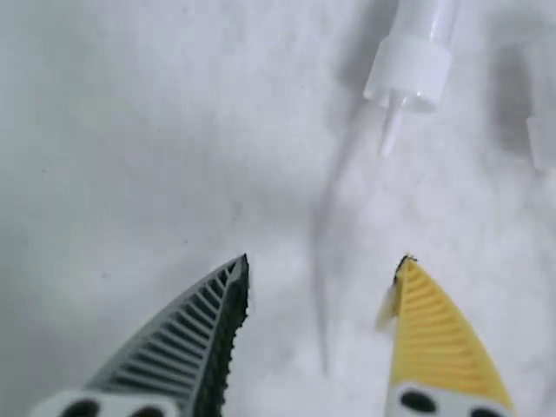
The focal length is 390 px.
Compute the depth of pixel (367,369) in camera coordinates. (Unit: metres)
Roughly 0.146 m from the viewpoint.

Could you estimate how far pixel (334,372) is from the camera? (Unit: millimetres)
I'd estimate 147 mm.

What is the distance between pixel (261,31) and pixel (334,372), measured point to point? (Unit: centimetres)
~12.5 cm

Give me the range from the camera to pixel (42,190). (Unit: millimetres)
Maybe 144 mm.

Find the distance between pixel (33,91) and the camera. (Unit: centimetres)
Looks like 13.9 cm.

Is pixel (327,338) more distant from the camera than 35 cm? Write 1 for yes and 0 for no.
0

